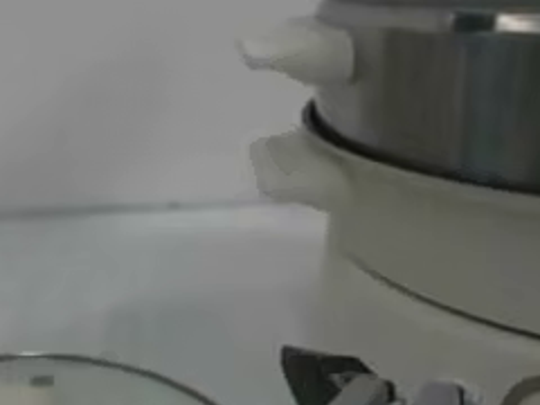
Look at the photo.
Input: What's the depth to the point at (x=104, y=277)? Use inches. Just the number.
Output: 21.9
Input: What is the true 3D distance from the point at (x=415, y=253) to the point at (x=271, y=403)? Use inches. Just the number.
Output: 5.3
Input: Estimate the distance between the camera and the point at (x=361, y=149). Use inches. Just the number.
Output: 13.2
